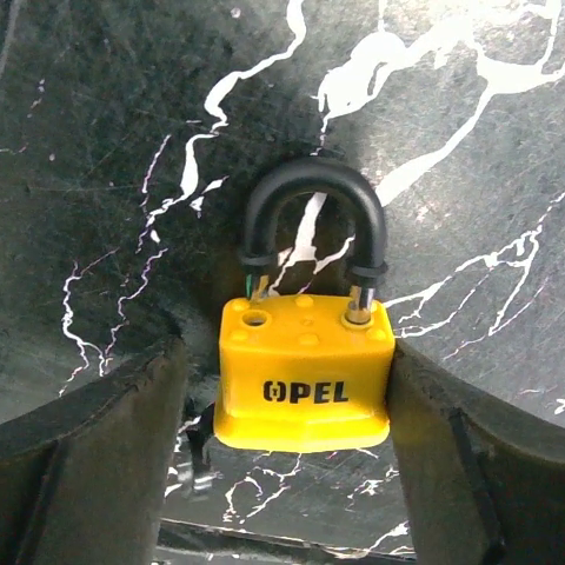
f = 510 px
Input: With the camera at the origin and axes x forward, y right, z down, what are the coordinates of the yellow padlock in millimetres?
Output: (124, 4, 14)
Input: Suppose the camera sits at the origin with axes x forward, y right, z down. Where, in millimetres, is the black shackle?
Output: (115, 5, -25)
